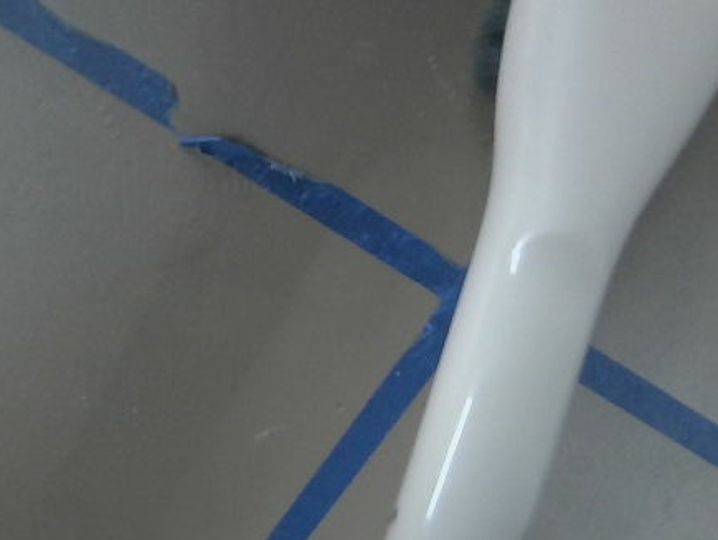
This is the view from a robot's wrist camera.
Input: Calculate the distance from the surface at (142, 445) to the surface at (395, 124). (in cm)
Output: 11.0 cm.
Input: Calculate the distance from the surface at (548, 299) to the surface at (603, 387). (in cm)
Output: 8.9 cm.
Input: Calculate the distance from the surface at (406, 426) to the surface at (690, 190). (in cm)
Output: 9.2 cm.
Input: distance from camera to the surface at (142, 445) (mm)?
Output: 207 mm.
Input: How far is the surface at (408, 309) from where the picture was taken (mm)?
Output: 194 mm.
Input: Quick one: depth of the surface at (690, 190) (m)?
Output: 0.182 m.
